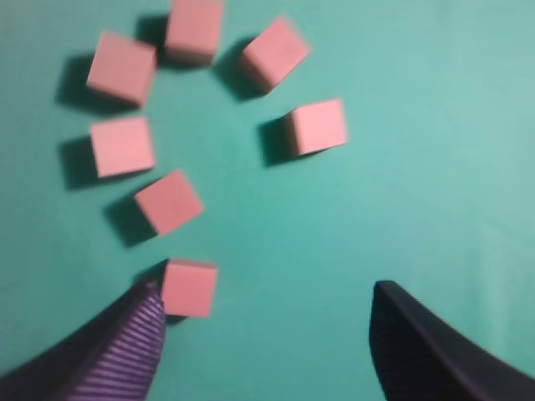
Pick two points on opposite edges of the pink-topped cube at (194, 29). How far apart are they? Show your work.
Actual size ≈ 3.2 cm
Edge pixels: (168, 25), (219, 33)
Apparent size = sqrt((219 - 168)^2 + (33 - 25)^2) = 52 px
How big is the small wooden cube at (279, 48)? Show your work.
Actual size ≈ 4.4 cm
Edge pixels: (250, 76), (297, 33)
Apparent size = sqrt((297 - 250)^2 + (76 - 33)^2) = 64 px
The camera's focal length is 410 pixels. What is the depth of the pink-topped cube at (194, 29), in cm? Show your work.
Depth = focal length * actual size / apparent size = 410 * 3.2 / 52 = 25.2 cm
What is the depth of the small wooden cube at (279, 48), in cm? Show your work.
Depth = focal length * actual size / apparent size = 410 * 4.4 / 64 = 28.2 cm
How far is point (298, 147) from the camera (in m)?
0.288
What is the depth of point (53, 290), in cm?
27.6
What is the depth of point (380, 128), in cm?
32.5
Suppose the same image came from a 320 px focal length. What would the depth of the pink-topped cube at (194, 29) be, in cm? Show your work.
Depth = focal length * actual size / apparent size = 320 * 3.2 / 52 = 19.7 cm
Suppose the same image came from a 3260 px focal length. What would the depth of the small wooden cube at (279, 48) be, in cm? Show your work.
Depth = focal length * actual size / apparent size = 3260 * 4.4 / 64 = 224.1 cm
